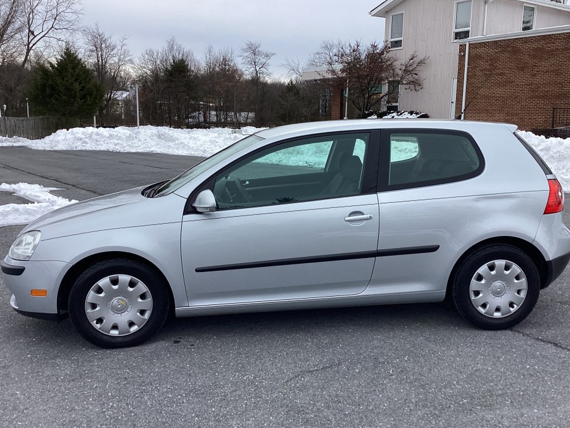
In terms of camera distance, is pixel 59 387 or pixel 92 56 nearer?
pixel 59 387

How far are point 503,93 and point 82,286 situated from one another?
76.8 feet

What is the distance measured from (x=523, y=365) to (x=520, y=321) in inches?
26.1

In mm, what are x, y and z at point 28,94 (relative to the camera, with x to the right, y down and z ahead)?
(-20962, -9770, 44137)

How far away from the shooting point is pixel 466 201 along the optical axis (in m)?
4.03

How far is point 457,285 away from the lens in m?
4.09

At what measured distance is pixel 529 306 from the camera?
13.6 ft

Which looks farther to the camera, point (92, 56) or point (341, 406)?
point (92, 56)

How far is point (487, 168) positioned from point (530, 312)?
3.90ft

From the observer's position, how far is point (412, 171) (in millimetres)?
4121

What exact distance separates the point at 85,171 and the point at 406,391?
48.5 feet

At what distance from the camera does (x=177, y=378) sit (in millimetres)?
3462

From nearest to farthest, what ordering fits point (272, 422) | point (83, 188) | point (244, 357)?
point (272, 422)
point (244, 357)
point (83, 188)

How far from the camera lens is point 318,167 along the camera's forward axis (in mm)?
4521

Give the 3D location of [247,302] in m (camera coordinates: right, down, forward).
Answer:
(-0.27, 0.66, 3.97)

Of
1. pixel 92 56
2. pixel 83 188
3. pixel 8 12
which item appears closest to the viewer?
pixel 83 188

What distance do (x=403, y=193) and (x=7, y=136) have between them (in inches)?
1724

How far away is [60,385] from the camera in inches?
134

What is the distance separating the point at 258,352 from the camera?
383 centimetres

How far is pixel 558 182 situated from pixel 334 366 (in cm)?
233

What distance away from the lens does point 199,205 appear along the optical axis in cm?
378

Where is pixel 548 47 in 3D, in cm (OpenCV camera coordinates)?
(1085, -687, 2196)

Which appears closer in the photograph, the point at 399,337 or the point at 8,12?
the point at 399,337
